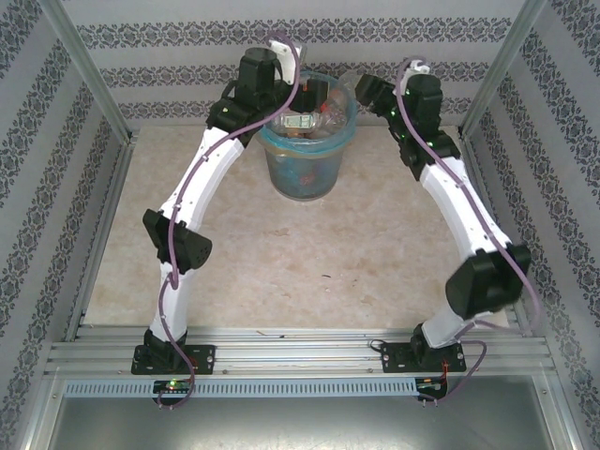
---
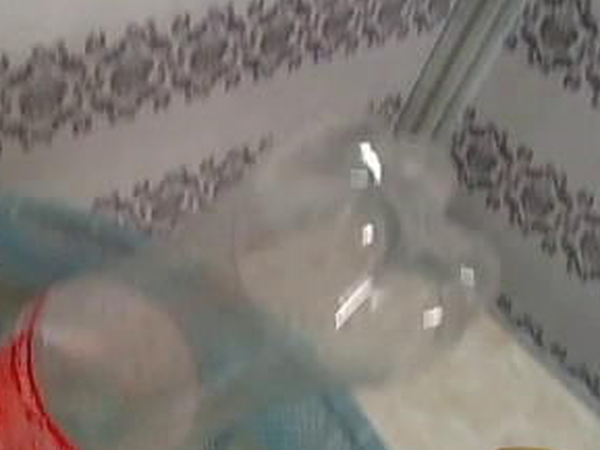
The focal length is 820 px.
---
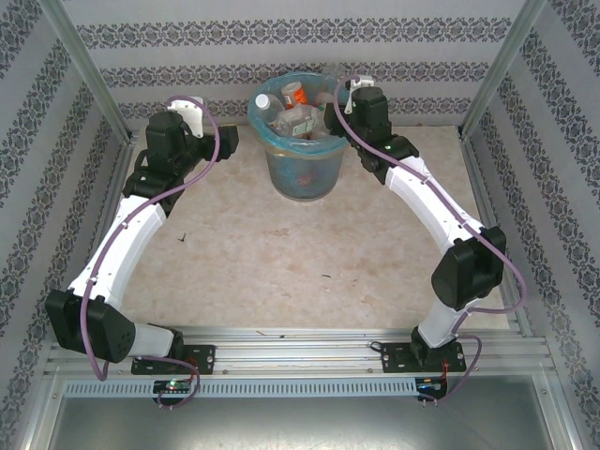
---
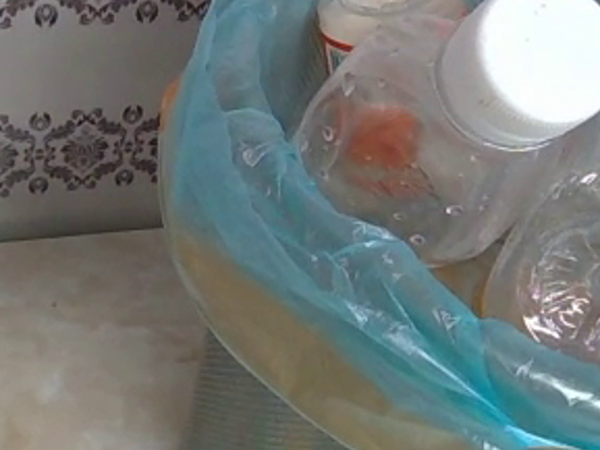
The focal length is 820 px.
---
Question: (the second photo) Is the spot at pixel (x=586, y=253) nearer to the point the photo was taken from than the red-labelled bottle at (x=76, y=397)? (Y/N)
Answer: N.

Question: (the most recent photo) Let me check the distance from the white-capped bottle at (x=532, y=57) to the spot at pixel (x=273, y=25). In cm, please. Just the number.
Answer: 14.5

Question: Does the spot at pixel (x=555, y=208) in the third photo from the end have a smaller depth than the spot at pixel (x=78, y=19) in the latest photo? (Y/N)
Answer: N.

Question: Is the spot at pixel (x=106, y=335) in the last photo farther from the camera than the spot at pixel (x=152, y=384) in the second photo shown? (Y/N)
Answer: Y.

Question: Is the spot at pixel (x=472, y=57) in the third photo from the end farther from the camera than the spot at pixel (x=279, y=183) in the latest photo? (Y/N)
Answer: Y.

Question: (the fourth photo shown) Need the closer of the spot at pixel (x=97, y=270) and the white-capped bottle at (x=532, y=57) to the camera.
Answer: white-capped bottle at (x=532, y=57)

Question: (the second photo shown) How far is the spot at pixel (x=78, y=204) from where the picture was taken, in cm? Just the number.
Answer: 51.1

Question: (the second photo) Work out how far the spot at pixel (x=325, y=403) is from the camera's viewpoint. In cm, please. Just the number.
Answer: 24.9

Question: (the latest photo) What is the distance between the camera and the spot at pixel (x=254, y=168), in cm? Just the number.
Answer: 22.7

